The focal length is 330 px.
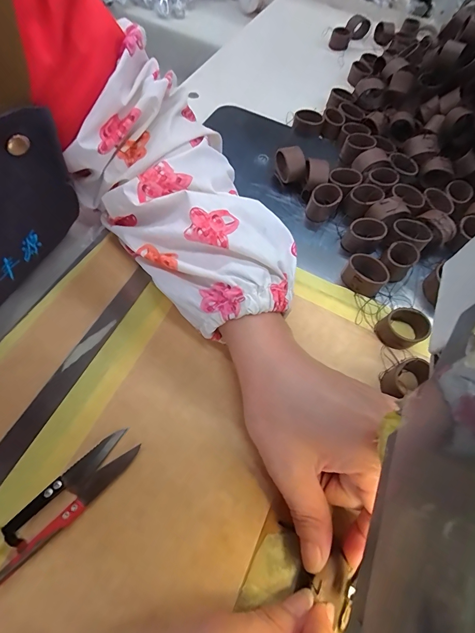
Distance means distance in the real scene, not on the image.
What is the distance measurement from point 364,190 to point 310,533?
26.5 centimetres

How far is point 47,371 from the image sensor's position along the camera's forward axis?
208 millimetres

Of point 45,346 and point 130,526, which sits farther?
point 45,346

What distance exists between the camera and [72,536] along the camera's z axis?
6.74 inches

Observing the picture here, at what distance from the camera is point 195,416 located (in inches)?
8.15

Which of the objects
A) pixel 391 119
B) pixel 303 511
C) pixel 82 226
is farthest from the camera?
pixel 391 119

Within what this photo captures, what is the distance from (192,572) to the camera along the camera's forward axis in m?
0.167

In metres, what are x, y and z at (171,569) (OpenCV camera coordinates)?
(-0.033, 0.127, 0.166)

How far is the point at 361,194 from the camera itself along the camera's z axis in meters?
0.291

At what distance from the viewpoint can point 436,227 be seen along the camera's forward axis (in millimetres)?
279

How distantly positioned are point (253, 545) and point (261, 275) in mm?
145

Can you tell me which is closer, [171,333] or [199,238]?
[199,238]

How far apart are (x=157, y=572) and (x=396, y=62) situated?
0.535 m

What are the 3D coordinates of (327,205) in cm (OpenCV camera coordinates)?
(7.6, -9.4, 27.8)

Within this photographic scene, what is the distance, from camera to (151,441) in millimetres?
197

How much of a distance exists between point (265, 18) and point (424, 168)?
451mm

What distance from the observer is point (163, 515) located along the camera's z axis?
180 mm

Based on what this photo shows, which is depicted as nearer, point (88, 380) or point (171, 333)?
point (88, 380)

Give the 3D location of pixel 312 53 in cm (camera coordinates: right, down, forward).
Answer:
(11.2, -39.2, 49.4)

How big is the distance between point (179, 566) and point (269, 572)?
0.046 metres

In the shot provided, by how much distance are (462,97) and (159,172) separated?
0.318 meters

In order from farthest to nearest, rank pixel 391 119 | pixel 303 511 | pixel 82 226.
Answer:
pixel 391 119 > pixel 82 226 > pixel 303 511

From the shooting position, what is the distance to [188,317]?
208mm
